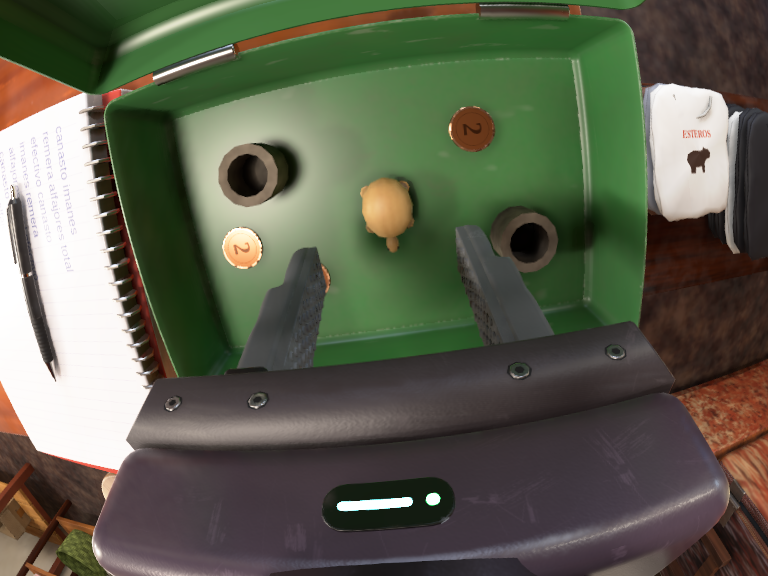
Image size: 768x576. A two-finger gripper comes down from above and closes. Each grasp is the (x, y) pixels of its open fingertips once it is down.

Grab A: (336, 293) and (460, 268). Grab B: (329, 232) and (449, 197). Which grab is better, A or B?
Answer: B

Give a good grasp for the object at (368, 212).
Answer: [[344, 218], [432, 208]]

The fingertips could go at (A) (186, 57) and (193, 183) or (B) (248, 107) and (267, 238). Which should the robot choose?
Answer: B

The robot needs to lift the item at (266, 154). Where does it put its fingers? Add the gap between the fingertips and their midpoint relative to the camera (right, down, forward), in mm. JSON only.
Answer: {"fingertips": [[246, 125], [269, 220]], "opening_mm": 53, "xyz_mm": [-67, -61, 197]}

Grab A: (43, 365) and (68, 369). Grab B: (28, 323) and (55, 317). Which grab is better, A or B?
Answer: B

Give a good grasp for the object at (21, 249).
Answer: [[15, 269], [41, 264]]

